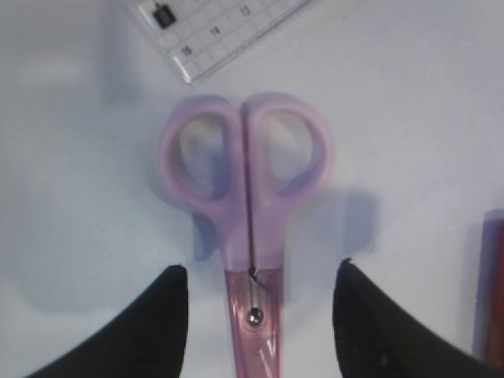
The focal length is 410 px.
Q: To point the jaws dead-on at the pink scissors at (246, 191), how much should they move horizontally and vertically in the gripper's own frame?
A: 5 mm to the left / 25 mm up
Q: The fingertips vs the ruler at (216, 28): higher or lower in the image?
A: Lower
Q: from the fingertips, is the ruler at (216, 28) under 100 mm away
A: Yes
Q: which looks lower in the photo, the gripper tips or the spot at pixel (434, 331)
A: The spot at pixel (434, 331)
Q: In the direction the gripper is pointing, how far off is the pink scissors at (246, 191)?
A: 17 mm
